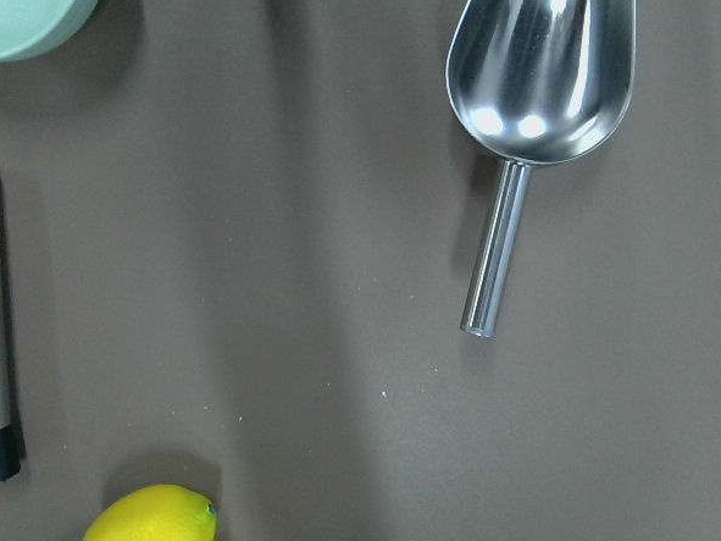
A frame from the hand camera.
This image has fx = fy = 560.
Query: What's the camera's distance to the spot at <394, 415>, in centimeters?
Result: 36.8 centimeters
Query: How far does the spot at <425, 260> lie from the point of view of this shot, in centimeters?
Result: 35.2 centimeters
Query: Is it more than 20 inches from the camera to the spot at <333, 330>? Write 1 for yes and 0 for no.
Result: 0
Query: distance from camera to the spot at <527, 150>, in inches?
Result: 11.9 inches
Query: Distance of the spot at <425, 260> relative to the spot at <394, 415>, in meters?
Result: 0.104 meters
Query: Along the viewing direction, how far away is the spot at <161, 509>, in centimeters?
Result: 34.5 centimeters
